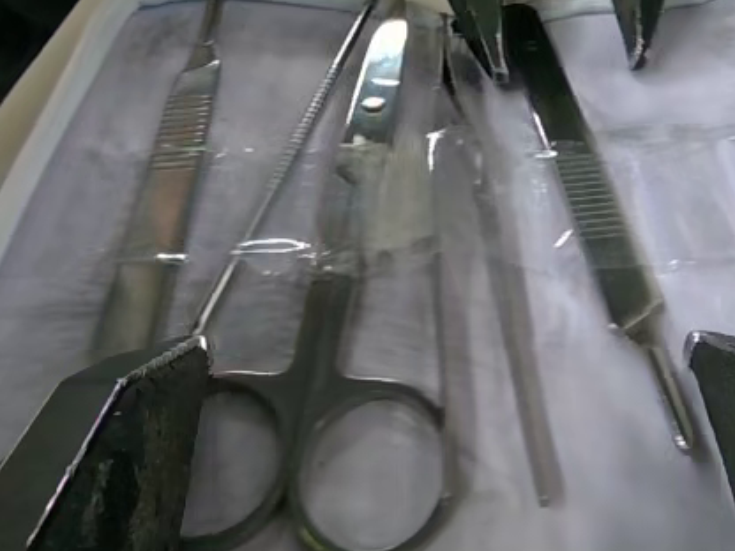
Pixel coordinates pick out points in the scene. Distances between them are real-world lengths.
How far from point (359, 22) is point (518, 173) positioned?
0.207ft

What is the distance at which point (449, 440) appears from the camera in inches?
3.62

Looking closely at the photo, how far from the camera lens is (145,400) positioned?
7.7 centimetres

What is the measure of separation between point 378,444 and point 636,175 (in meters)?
0.07

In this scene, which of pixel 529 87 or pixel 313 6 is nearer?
pixel 529 87

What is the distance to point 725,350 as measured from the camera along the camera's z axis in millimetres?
94

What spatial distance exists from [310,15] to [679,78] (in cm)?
8.4

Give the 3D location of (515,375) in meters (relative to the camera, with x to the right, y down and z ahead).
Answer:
(0.021, 0.014, 0.099)

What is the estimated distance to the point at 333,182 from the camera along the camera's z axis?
5.02 inches

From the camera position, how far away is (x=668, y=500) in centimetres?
8.0

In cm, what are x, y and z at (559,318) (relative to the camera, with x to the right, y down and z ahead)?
(2.9, 0.7, 10.4)

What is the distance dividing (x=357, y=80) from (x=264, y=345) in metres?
0.07

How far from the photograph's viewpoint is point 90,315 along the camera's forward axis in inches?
4.21

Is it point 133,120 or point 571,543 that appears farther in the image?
point 133,120

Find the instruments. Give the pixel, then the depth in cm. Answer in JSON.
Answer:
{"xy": [324, 331], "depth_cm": 10.5}

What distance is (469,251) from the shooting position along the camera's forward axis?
0.376ft

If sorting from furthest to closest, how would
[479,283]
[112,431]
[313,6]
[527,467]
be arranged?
1. [313,6]
2. [479,283]
3. [527,467]
4. [112,431]

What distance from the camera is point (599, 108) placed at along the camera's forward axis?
0.446 ft
